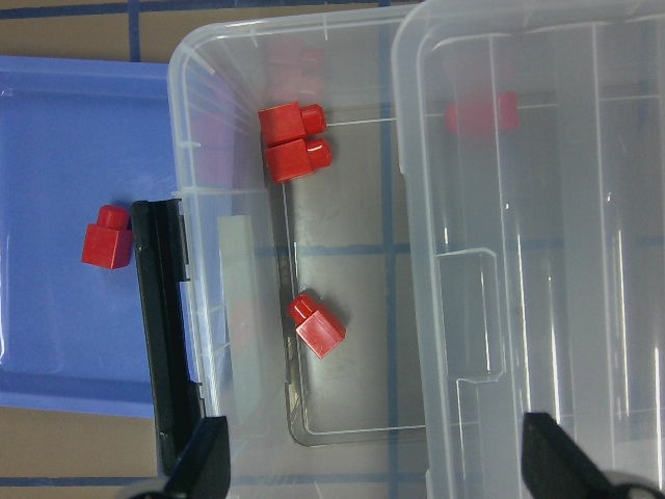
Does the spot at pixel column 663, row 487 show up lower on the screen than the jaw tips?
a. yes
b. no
a
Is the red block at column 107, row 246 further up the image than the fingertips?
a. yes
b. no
a
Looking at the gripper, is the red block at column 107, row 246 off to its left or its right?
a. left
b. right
a
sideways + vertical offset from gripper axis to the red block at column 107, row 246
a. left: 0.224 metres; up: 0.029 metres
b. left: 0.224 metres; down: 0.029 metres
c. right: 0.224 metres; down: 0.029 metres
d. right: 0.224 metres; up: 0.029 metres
a
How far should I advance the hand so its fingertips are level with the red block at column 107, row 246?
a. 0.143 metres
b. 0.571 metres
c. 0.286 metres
c
